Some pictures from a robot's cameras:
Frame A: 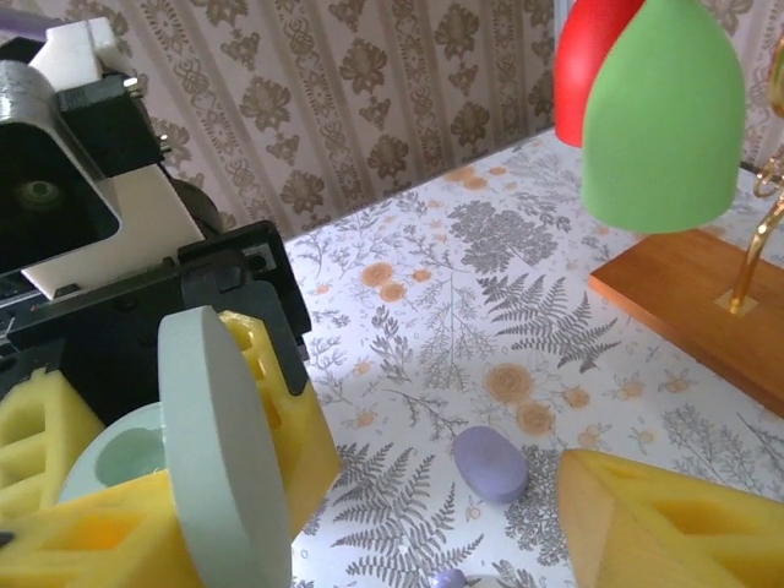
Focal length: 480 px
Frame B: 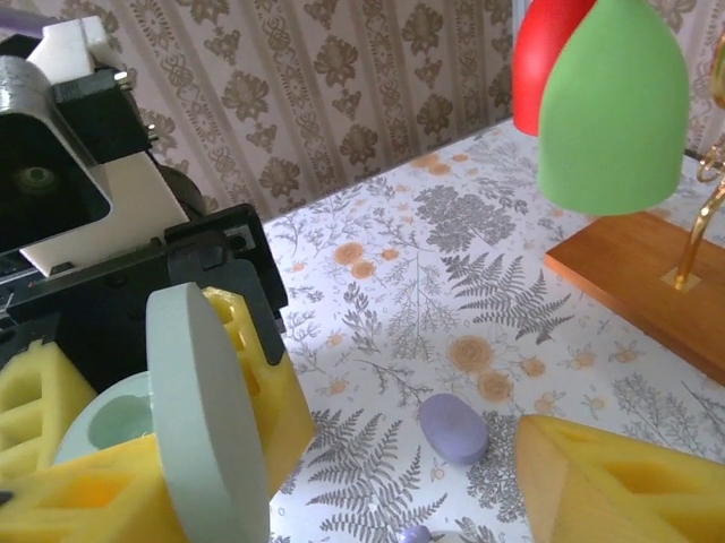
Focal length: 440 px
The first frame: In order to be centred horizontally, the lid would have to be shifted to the right.
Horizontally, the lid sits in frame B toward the left.
